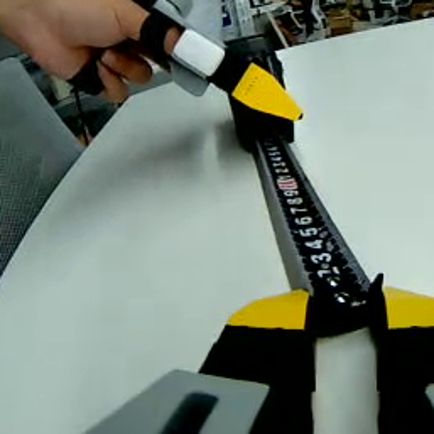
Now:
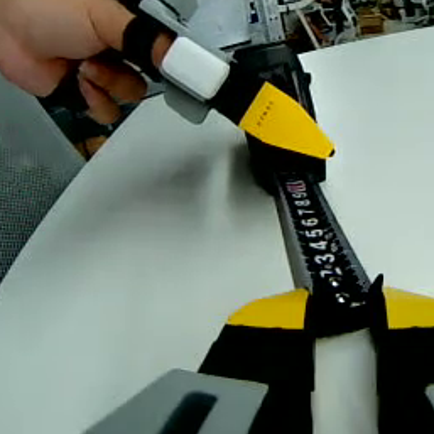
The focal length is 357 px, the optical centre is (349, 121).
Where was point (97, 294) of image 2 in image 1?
[117, 236]
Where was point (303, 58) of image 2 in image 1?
[277, 53]
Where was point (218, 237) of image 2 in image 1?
[215, 186]
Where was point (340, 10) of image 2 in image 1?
[310, 13]
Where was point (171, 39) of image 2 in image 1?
[180, 31]
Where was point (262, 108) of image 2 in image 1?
[249, 82]
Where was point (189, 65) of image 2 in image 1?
[195, 49]
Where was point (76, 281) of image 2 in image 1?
[96, 230]
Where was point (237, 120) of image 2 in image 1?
[230, 91]
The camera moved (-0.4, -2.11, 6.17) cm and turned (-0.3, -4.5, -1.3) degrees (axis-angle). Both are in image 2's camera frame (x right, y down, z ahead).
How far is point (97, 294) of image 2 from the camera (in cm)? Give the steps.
Same point in image 1: (117, 236)
Lens distortion: too large to triangulate
Depth by eye ≈ 13.6 cm
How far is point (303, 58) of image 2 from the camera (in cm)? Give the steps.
Same point in image 1: (277, 53)
Lens distortion: small
With the camera's turn undone = (277, 53) rotated by (0.3, 4.5, 1.3) degrees = (307, 51)
Disparity in y = 51 − 58 = -7 px, too small to triangulate
Depth by eye ≈ 60.9 cm
